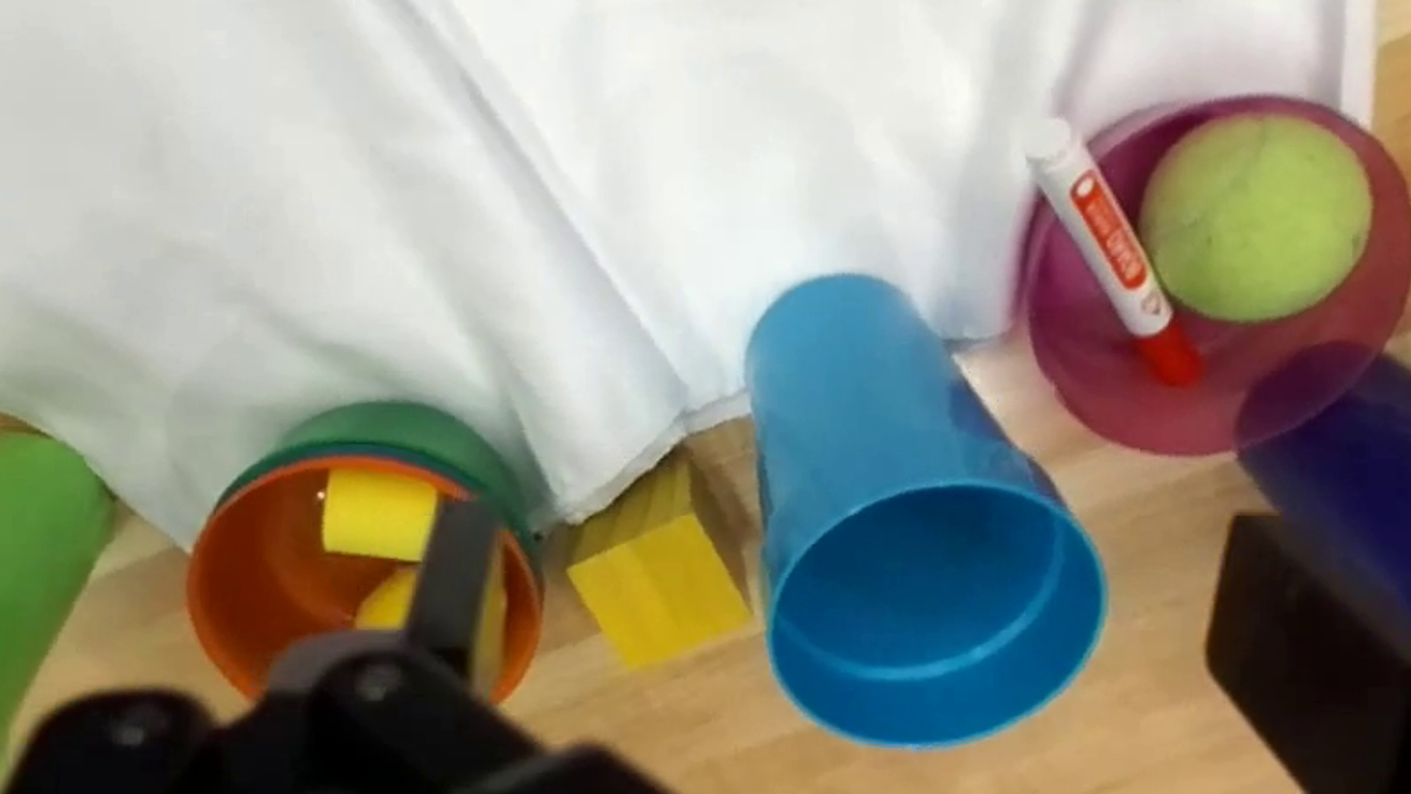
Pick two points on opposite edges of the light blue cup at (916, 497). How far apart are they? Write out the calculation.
Actual size ≈ 8.4 cm
Edges: (764, 615), (1001, 432)
Size in pixels = √((1001 − 764)² + (615 − 432)²) = 299 px
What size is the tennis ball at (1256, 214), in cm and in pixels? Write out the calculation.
Actual size ≈ 6.2 cm
Edges: (1256, 115), (1256, 322)
Size in pixels = 322 − 115 = 207 px
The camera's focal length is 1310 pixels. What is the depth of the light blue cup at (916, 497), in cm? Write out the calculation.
Distance = focal length × actual size ÷ size in pixels = 1310 × 8.4 ÷ 299 = 36.8 cm
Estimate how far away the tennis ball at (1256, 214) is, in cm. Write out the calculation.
Distance = focal length × actual size ÷ size in pixels = 1310 × 6.2 ÷ 207 = 39.2 cm
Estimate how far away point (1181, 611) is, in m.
0.517
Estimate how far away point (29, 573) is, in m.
0.431
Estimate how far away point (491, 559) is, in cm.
14.5
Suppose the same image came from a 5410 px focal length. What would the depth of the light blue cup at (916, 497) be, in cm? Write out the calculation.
Distance = focal length × actual size ÷ size in pixels = 5410 × 8.4 ÷ 299 = 152.0 cm
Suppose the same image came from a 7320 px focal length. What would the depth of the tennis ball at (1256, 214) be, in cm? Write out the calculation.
Distance = focal length × actual size ÷ size in pixels = 7320 × 6.2 ÷ 207 = 219.2 cm
